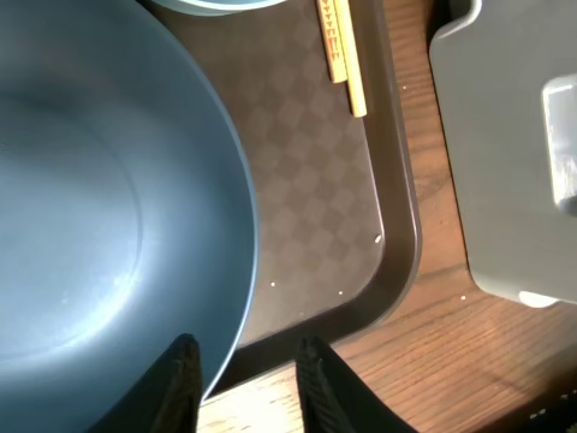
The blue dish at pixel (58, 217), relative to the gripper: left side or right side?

The answer is left.

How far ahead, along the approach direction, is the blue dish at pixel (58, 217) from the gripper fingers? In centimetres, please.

8.2 cm ahead.

